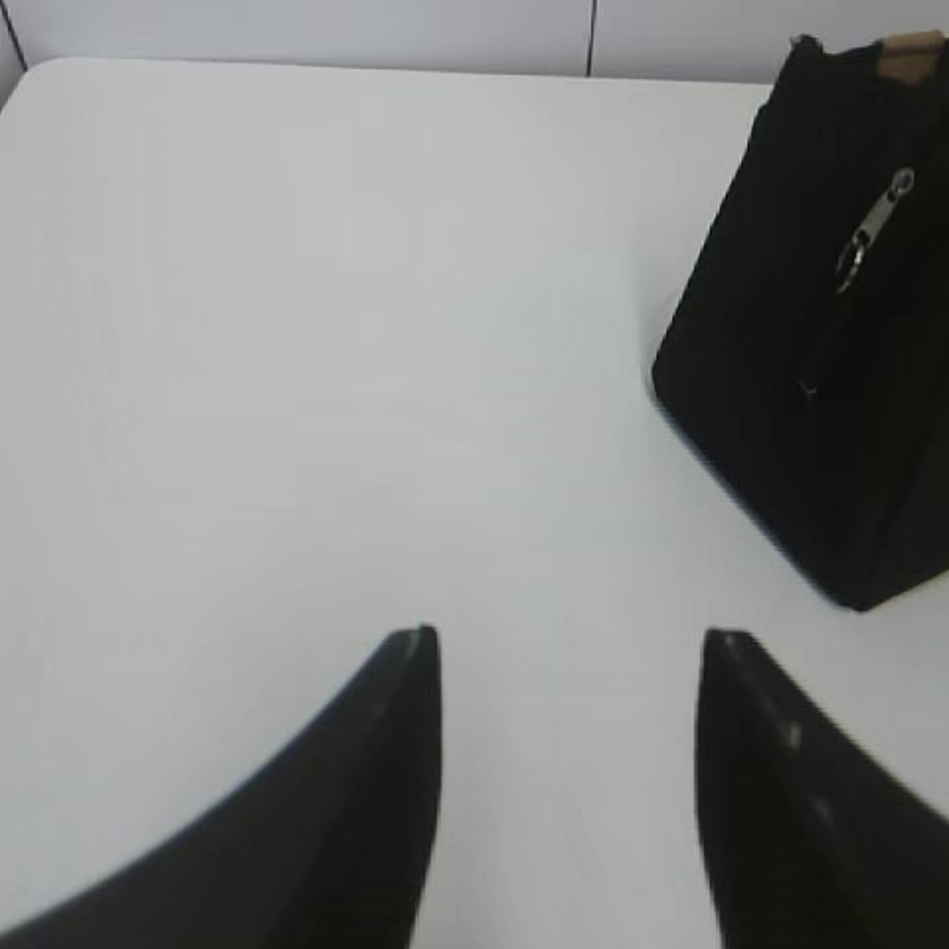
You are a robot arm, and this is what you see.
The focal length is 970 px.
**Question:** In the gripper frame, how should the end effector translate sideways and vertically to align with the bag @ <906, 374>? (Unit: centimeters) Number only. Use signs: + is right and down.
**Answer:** 12.3, 3.0

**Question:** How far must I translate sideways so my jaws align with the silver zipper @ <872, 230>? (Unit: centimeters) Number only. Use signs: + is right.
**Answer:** 11.0

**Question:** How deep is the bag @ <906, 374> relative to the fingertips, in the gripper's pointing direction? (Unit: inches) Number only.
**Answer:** 9.2

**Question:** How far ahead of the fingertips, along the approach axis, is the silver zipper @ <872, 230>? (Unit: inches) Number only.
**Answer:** 9.8

